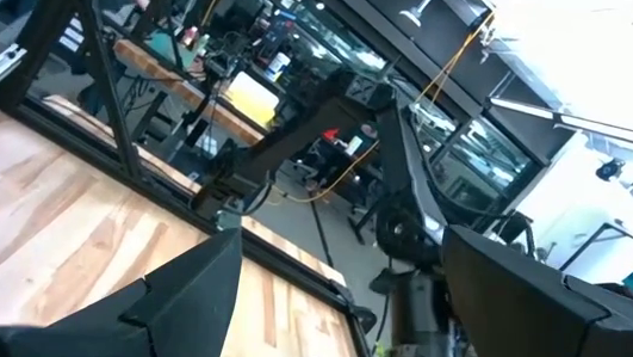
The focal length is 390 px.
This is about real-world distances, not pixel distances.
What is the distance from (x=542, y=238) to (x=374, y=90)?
4.274m

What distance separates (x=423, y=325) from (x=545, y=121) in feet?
16.192

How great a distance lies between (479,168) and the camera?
466.2 centimetres

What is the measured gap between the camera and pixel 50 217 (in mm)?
485

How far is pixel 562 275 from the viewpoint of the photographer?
7.3 centimetres

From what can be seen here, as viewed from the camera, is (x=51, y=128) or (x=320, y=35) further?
(x=320, y=35)

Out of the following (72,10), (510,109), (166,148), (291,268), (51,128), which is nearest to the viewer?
(72,10)

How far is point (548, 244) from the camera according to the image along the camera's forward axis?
155.03 inches

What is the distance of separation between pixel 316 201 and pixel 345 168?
22.66 inches

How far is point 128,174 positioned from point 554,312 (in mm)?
708

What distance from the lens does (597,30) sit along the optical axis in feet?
10.902

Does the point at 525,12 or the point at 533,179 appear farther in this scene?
the point at 533,179

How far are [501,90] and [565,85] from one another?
633mm

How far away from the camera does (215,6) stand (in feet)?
11.116

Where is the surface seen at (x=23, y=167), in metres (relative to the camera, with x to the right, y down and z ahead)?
(-0.407, -0.015, 0.530)

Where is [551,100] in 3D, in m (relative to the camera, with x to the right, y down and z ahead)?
(2.628, -0.868, 4.334)

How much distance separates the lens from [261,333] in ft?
1.890

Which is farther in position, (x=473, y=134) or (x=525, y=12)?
(x=473, y=134)

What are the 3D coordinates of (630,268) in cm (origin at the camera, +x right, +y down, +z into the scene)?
(268.7, 76.6, 329.5)

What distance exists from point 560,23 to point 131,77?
3779 millimetres

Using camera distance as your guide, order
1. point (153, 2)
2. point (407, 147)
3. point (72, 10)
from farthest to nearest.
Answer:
point (153, 2) → point (72, 10) → point (407, 147)

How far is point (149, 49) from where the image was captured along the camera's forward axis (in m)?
1.681

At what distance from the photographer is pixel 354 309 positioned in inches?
31.54
